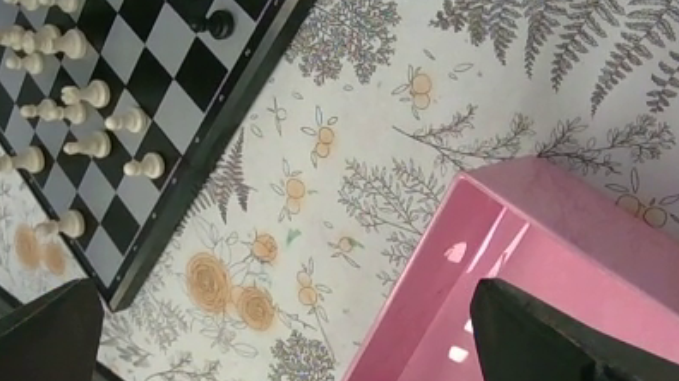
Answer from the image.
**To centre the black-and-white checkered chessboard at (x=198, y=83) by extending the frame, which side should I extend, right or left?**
left

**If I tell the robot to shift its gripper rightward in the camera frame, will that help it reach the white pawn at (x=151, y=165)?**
no

